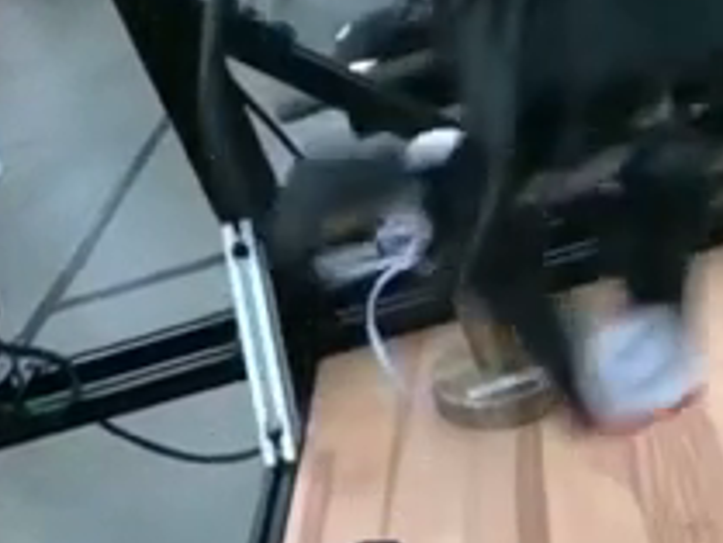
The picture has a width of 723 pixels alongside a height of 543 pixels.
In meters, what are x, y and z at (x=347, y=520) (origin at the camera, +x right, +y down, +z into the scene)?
(-0.006, 0.133, 0.588)

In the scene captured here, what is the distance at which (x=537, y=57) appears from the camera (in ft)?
1.11

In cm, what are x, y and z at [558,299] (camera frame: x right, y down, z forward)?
(6.2, 0.9, 34.8)

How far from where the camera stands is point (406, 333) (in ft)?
2.41

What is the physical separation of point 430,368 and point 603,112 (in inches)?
14.70

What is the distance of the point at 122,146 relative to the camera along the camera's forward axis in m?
4.51

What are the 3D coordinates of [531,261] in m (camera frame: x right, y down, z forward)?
(0.052, -0.003, 0.341)

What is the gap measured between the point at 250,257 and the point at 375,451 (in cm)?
15.2

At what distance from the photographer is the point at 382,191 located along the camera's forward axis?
324mm

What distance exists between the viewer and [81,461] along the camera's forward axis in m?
2.64

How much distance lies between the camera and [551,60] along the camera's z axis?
33.4cm

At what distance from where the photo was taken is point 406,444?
0.63 metres

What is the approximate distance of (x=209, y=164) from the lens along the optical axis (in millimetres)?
697

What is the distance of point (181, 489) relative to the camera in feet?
7.80
